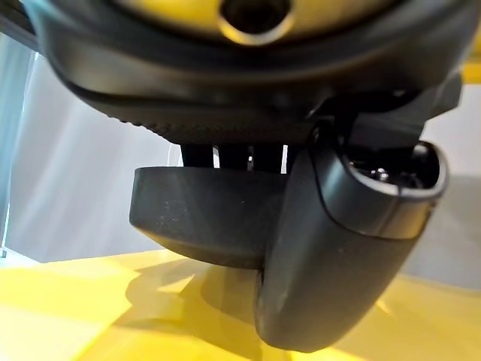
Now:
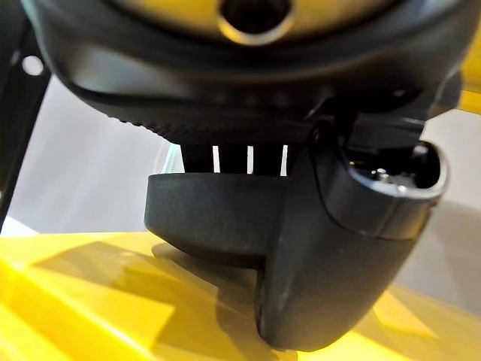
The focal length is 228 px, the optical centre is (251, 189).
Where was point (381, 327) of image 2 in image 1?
hidden
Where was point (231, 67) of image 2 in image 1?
on the gripper
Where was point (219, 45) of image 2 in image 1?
on the gripper
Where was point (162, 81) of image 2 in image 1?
on the gripper
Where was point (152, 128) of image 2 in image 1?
on the gripper
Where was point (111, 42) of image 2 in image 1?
on the gripper
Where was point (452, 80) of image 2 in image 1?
on the gripper
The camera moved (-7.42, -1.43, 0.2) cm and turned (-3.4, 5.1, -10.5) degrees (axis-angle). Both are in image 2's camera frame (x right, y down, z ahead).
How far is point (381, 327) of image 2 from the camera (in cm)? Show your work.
In image 1: hidden, so can't triangulate
Depth ~ 12.9 cm
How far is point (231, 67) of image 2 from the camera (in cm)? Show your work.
In image 1: it moves with the camera, so can't triangulate
Depth ~ 4.8 cm
